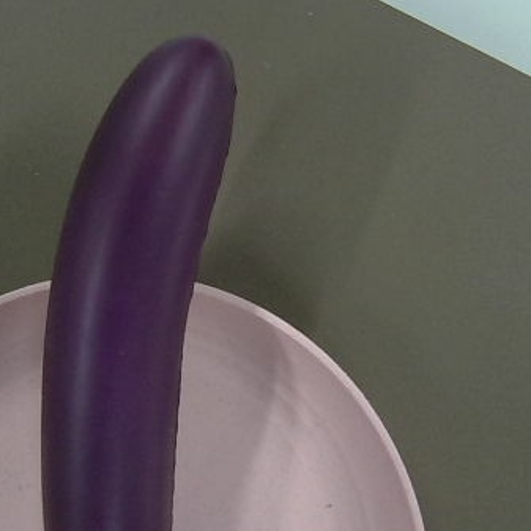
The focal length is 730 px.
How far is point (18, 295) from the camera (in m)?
0.24
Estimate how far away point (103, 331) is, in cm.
19.9
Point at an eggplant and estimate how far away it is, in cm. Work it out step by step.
Position in the image: (150, 177)
Endpoints: (47, 310), (185, 327)
Size in pixels = sqrt((185 - 47)**2 + (327 - 310)**2) = 139 px
Physical size ~ 3.9 cm
Depth = focal length * physical size / size in pixels = 730 * 3.9 / 139 = 20.5 cm
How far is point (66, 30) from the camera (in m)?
0.28
